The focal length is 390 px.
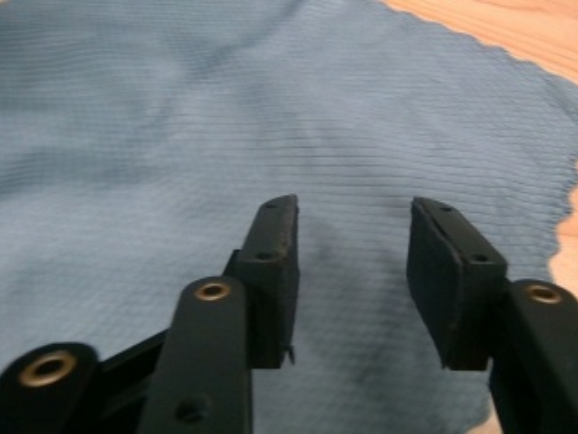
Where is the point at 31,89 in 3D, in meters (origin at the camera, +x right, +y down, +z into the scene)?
(-0.097, -0.048, 0.156)

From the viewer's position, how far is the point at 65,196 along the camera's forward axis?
0.130 metres

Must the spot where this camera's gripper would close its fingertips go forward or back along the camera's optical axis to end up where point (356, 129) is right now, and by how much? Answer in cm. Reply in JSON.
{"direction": "forward", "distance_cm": 2.5}

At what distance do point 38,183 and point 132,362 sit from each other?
0.314 feet

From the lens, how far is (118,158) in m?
0.136

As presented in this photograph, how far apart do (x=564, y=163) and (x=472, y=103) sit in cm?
3.7

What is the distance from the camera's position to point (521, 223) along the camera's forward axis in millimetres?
115

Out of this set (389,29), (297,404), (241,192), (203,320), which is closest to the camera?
(203,320)

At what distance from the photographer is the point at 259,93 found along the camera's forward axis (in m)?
0.147

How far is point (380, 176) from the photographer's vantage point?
127 mm

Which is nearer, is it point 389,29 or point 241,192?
point 241,192

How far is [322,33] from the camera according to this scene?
0.161 metres

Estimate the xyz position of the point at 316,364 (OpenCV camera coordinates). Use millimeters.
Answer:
(7, 38, 101)

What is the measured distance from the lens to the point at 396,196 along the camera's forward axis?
0.402 feet

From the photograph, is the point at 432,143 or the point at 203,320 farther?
the point at 432,143

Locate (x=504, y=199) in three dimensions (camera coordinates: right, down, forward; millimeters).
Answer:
(69, -5, 119)

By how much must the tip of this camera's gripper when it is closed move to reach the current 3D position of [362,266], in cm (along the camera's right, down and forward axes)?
(0.3, 0.8, 0.1)

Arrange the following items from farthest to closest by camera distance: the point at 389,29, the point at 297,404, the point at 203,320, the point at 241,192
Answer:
the point at 389,29 > the point at 241,192 > the point at 297,404 > the point at 203,320

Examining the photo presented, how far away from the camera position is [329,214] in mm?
121

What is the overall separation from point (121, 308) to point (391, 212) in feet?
0.271

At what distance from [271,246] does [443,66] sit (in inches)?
4.56

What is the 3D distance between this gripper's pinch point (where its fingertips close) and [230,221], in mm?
39

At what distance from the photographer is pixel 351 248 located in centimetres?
11.6

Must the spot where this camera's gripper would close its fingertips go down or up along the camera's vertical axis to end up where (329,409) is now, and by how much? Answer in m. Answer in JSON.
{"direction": "down", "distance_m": 0.041}

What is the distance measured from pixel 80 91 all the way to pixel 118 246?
0.229ft

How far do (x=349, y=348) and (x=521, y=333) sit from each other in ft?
0.170

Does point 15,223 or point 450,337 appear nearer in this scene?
point 450,337
